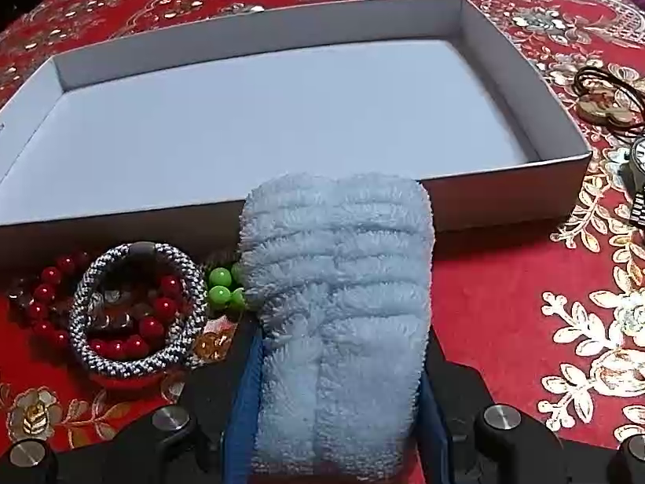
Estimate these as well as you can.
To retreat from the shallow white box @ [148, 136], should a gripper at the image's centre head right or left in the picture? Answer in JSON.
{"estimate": "right"}
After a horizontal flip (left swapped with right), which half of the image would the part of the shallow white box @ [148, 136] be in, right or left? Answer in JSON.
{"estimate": "right"}
